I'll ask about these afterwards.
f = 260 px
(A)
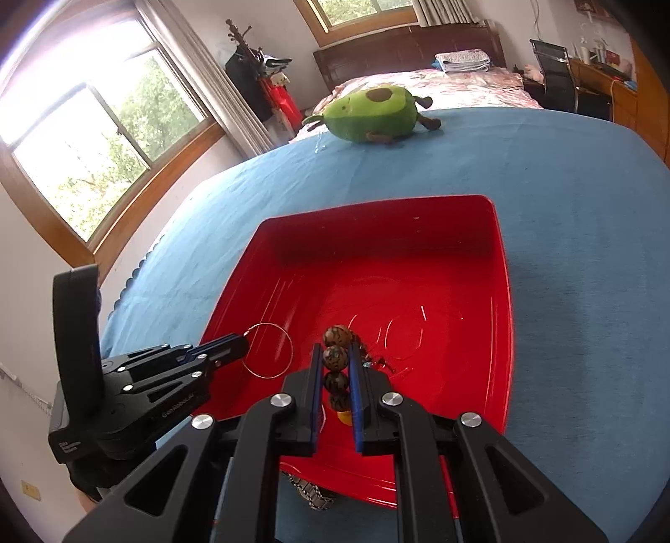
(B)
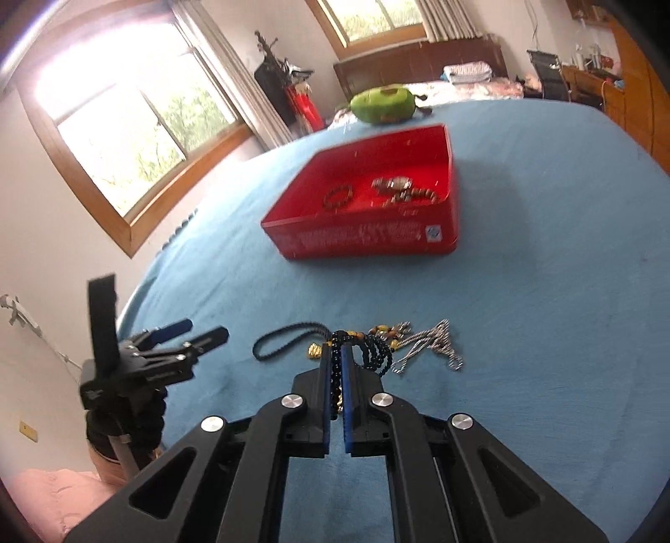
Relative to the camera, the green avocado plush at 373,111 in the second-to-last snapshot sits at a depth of 38 centimeters.
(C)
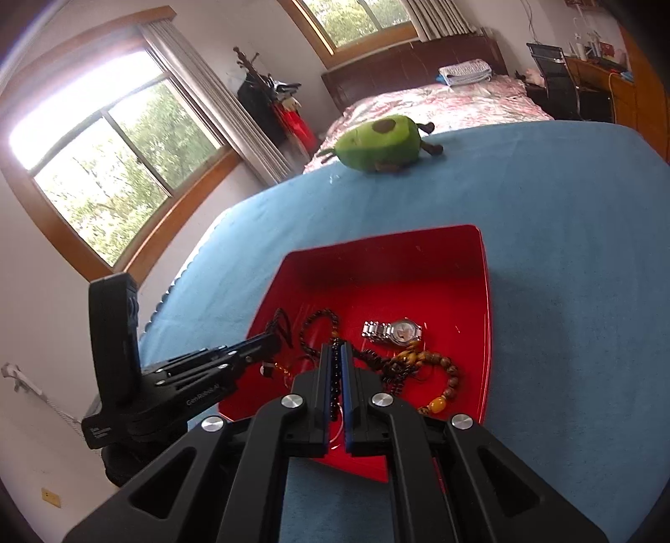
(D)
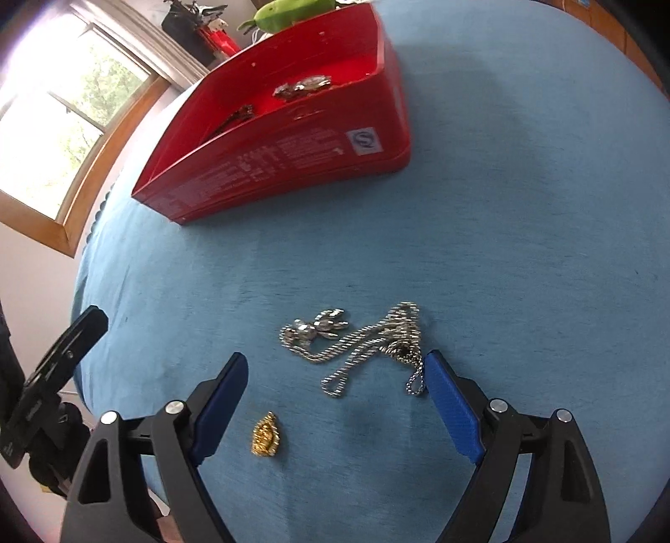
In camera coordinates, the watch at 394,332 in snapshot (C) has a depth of 26 centimeters.
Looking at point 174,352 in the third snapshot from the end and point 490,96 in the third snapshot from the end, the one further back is point 490,96 in the third snapshot from the end.
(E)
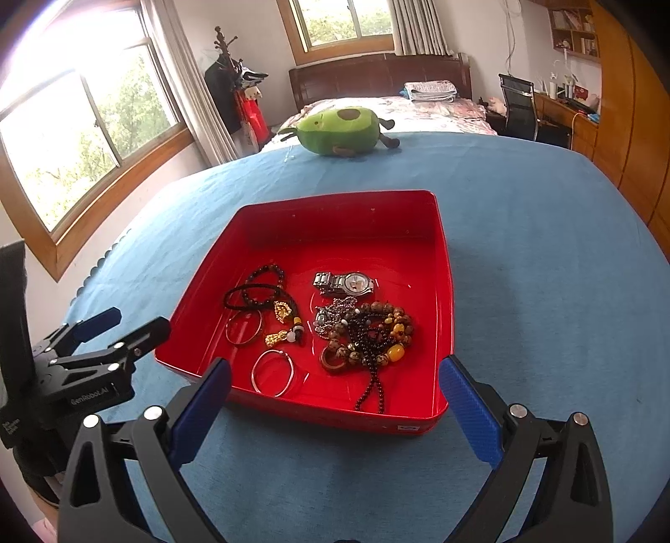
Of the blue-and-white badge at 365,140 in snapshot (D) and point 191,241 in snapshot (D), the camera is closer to the blue-and-white badge at 365,140 in snapshot (D).
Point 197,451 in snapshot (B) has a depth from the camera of 5 centimeters.
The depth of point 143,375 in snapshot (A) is 15 centimeters.
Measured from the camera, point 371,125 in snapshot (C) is 45 centimeters away.
